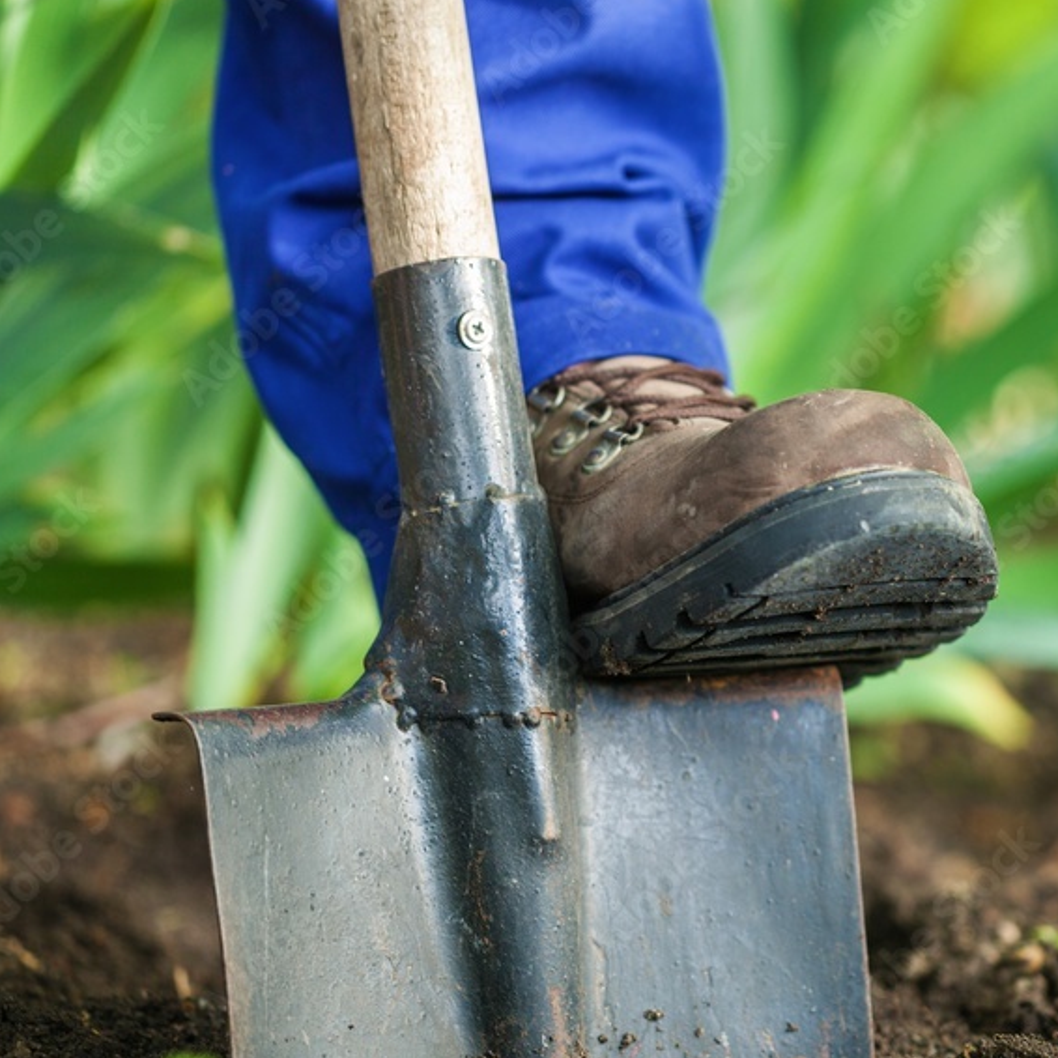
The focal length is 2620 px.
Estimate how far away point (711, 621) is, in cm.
82.6
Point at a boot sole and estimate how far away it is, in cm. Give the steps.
Position in the image: (808, 586)
Endpoints: (576, 645), (987, 537)
Size in the image = √((987 − 576)² + (645 − 537)²) = 425 px
Physical size ≈ 13.3 cm
Distance = focal length × physical size / size in the image = 2620 × 13.3 / 425 = 82.0 cm
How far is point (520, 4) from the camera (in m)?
0.96
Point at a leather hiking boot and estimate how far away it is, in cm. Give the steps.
Position in the image: (754, 522)
Endpoints: (541, 477), (997, 574)
Size in the image = √((997 − 541)² + (574 − 477)²) = 466 px
Physical size ≈ 14.7 cm
Distance = focal length × physical size / size in the image = 2620 × 14.7 / 466 = 82.6 cm
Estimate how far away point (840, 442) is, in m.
0.81
